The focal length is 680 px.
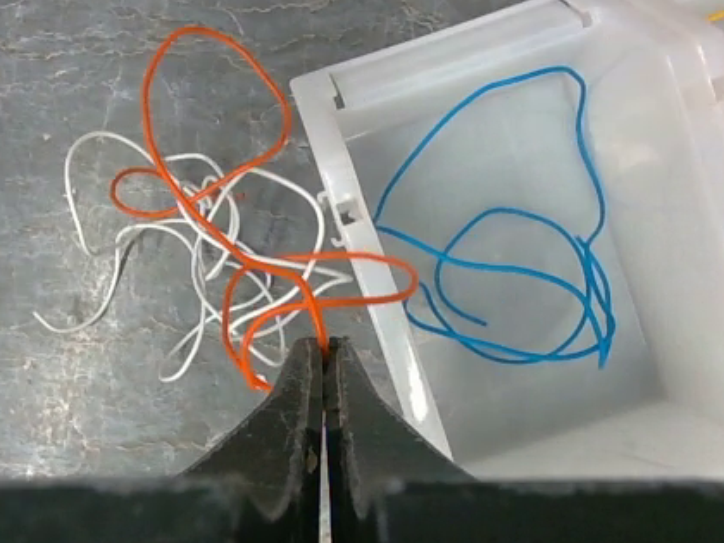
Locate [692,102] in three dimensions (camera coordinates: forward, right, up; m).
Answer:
(0.210, 0.101, 0.052)

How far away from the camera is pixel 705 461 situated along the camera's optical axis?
0.22 meters

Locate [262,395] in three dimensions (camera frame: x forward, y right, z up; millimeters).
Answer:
(284, -42, -53)

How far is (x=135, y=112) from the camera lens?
0.912ft

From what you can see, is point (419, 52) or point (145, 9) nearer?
point (419, 52)

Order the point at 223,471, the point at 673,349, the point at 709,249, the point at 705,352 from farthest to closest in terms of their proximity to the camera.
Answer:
1. the point at 673,349
2. the point at 705,352
3. the point at 709,249
4. the point at 223,471

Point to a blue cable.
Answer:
(511, 257)

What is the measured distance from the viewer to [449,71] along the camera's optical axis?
0.789 ft

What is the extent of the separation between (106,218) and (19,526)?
264mm

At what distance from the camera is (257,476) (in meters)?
0.08

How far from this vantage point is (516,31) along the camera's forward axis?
0.24 metres

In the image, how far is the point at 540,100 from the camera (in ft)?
0.92

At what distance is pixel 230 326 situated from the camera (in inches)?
11.09

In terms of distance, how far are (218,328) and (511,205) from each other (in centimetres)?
13.3

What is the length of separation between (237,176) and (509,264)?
0.12 meters

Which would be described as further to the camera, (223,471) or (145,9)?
(145,9)

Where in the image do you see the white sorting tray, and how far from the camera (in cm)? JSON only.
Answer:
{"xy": [354, 231], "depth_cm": 20.6}

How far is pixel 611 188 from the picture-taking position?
273mm

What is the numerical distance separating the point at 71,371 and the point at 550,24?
233mm
